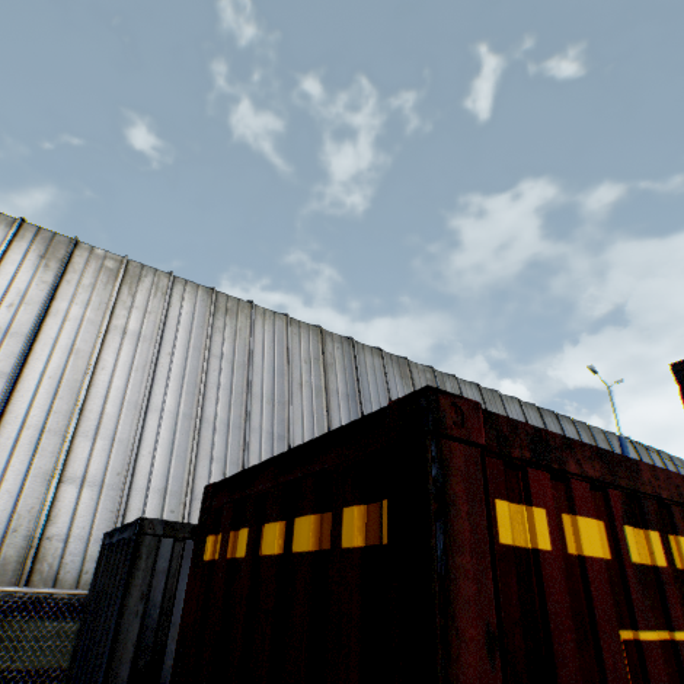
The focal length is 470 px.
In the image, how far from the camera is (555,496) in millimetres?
2059

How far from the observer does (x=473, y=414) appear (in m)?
1.85

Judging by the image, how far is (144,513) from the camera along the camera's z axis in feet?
34.8

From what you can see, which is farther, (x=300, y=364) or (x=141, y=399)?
(x=300, y=364)

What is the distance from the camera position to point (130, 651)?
16.2ft

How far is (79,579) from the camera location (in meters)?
9.20

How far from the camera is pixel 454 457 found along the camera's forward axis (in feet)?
5.58

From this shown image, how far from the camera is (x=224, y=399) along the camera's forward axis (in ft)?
44.8

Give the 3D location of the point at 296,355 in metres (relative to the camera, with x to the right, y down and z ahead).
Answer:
(-1.63, 0.51, 16.40)

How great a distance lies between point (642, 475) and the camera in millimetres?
2485

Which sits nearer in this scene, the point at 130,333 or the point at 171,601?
the point at 171,601

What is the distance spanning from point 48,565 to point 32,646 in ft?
4.46

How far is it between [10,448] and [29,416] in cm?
82

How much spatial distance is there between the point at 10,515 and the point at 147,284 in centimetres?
754

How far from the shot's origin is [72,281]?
1310 cm

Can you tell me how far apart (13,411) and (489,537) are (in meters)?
11.8

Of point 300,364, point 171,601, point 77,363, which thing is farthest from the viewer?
point 300,364

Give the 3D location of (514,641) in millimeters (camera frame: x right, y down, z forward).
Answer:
(593, 1033, 1596)

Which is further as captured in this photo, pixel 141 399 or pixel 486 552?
pixel 141 399

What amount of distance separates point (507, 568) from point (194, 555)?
2516 mm

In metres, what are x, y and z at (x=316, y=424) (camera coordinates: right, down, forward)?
(-0.84, 2.69, 15.07)

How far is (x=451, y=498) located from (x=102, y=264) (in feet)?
48.8

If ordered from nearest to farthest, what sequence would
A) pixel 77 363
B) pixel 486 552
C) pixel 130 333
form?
1. pixel 486 552
2. pixel 77 363
3. pixel 130 333
